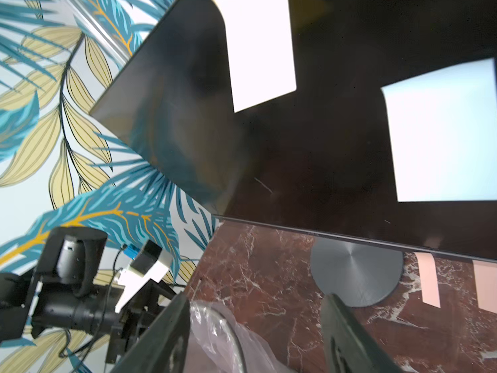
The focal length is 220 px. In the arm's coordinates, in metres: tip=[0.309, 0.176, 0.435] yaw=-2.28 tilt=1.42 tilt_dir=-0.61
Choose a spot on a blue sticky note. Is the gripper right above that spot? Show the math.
Blue sticky note: at (445, 132)
Where the gripper would land: below the picture
Offset right in the picture ≈ 0.114 m
Offset up in the picture ≈ 0.077 m
Picture right, in the arm's axes = (cos(yaw), sin(yaw)) = (cos(-2.28), sin(-2.28)) = (-0.651, -0.759)
Picture up, in the arm's axes = (-sin(yaw), cos(yaw)) = (0.759, -0.651)
Move = offset right × picture right + offset up × picture up = 0.114 × (-0.651, -0.759) + 0.077 × (0.759, -0.651) = (-0.016, -0.137) m
New position = tip + move = (0.309, 0.176) + (-0.016, -0.137) = (0.293, 0.039) m
Distance to move = √((-0.016)² + (-0.137)²) = 0.138 m
Lined up (within 0.02 m)? 0.138 ≥ 0.02, so no
